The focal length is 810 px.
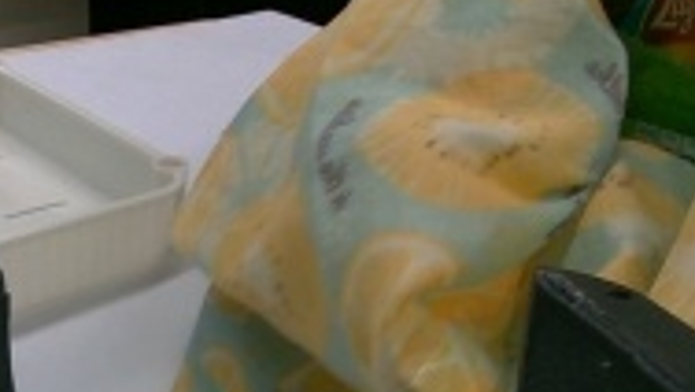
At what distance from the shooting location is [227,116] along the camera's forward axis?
20.87 inches

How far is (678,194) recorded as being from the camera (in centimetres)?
18.4

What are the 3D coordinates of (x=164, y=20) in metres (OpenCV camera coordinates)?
(-0.384, -0.366, 1.672)

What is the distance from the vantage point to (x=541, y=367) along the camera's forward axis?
0.099m

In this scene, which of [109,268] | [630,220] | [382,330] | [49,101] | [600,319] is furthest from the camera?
[49,101]

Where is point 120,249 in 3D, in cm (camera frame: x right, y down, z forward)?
(-9.5, 2.2, 32.4)

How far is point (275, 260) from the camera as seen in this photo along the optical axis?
176mm

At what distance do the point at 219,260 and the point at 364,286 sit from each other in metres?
0.061

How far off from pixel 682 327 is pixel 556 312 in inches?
0.50

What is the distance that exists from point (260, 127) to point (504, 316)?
82 mm

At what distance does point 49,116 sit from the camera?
414mm

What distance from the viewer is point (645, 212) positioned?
0.170m

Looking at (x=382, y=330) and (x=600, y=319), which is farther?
(x=382, y=330)

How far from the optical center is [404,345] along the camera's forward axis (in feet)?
0.475

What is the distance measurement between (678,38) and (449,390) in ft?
0.533

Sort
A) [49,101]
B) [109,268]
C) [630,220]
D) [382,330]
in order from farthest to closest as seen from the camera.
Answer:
[49,101] → [109,268] → [630,220] → [382,330]

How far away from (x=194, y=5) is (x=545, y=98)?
61.06 inches

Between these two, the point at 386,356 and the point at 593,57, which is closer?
the point at 386,356

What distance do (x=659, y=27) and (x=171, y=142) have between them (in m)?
0.291

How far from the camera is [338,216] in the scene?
0.521ft

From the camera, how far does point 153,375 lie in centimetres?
28.4

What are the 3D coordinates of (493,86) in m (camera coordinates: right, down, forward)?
(0.030, -0.023, 0.184)
